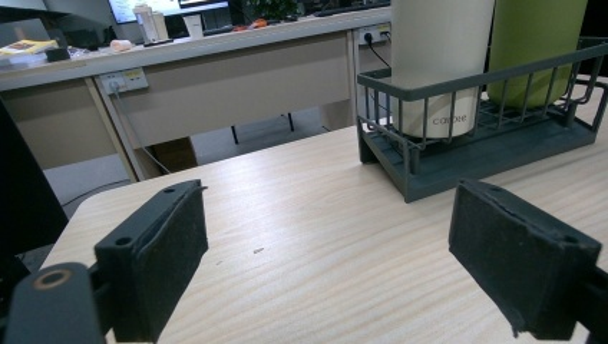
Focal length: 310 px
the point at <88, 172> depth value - 219.3 cm
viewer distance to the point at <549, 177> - 29.5 cm
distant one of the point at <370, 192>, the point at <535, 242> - the point at <370, 192>
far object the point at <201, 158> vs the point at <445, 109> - the point at <201, 158>
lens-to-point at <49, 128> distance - 132.2 cm
